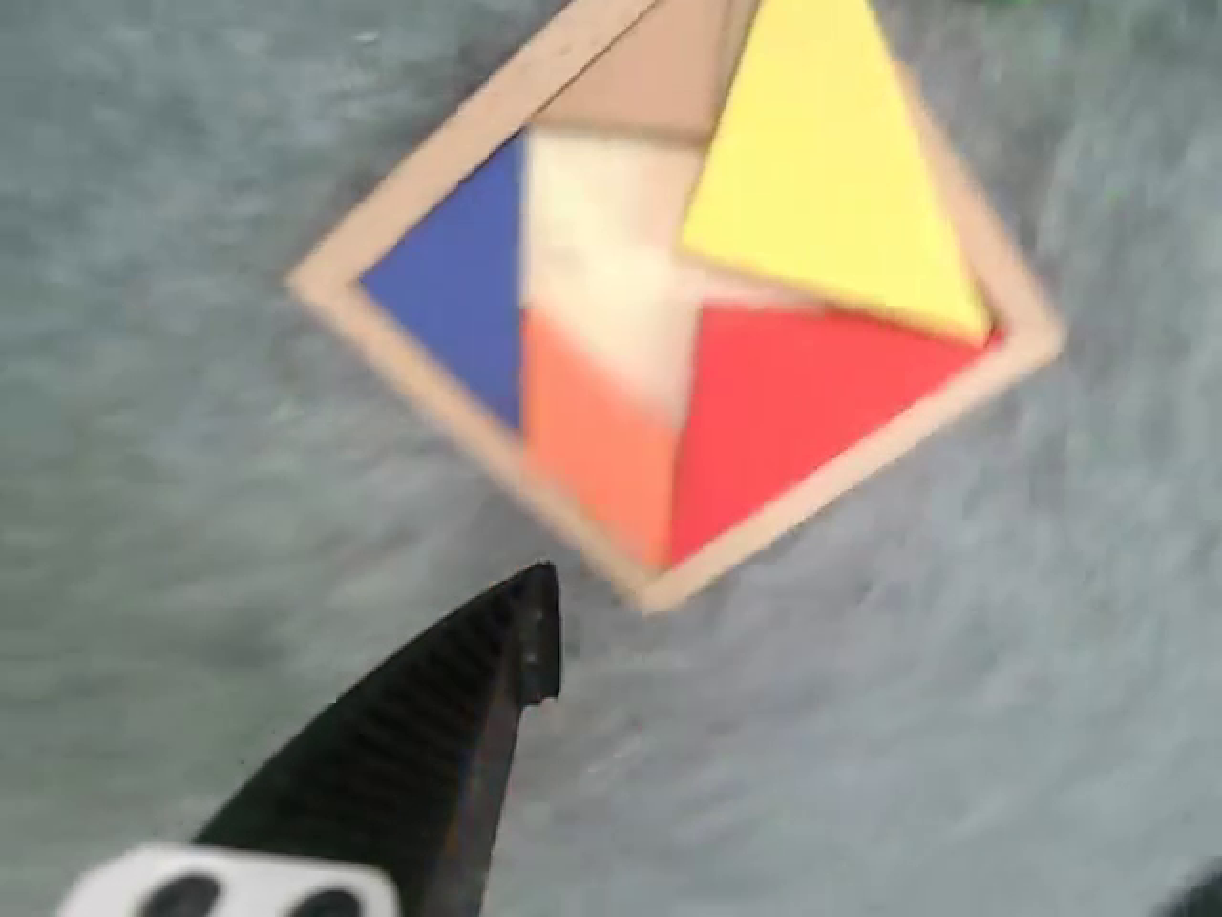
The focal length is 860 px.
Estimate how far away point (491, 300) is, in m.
0.188
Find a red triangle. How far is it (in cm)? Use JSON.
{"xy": [791, 386], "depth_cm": 20.1}
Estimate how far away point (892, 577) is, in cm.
24.6
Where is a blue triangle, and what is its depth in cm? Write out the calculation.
Location: (447, 285)
Opposite edges: (363, 278), (518, 280)
Span in pixels = sqrt((518 - 363)**2 + (280 - 278)**2) = 155 px
Actual span ~ 3.2 cm
Depth = focal length * actual span / span in pixels = 860 * 3.2 / 155 = 17.8 cm
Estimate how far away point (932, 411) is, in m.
0.207
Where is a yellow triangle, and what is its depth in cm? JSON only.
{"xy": [816, 199], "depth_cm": 17.9}
